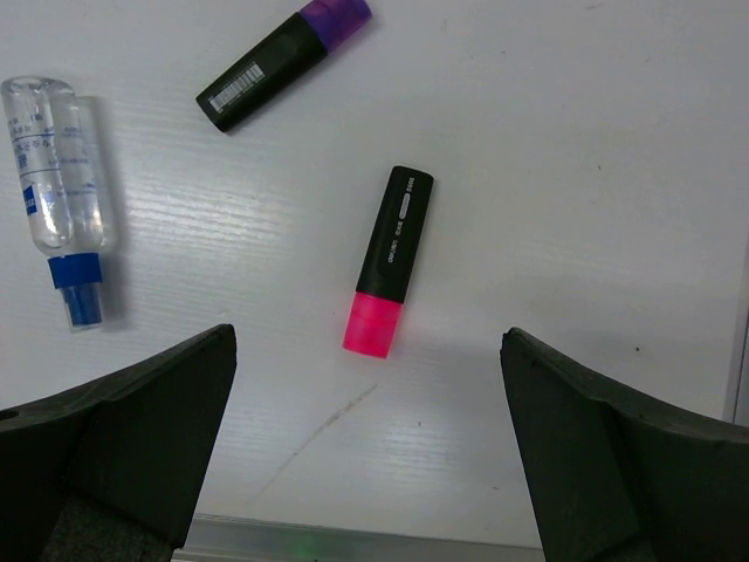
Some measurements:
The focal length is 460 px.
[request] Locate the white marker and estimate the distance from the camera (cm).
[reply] not found
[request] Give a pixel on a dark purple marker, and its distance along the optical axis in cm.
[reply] (x=281, y=59), 24.2 cm
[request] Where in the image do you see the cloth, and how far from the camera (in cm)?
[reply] not in frame
